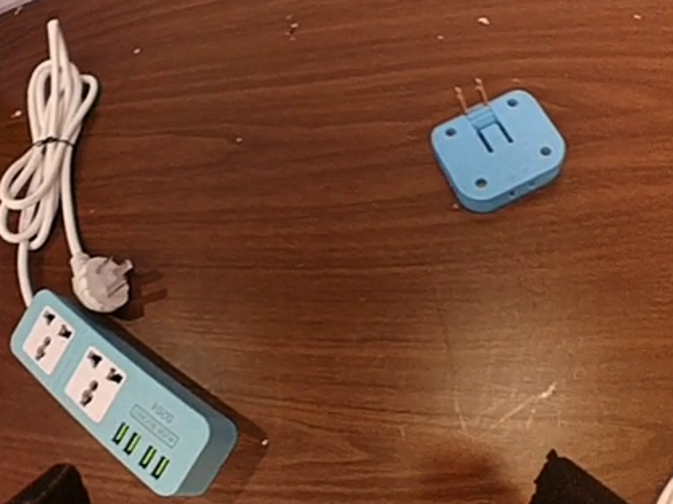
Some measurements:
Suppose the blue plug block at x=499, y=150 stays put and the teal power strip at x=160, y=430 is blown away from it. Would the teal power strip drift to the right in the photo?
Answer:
no
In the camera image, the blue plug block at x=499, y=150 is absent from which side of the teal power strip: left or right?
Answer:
left
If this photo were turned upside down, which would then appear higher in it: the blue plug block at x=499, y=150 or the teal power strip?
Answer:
the teal power strip
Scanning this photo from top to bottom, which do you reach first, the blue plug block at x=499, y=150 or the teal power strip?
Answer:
the blue plug block
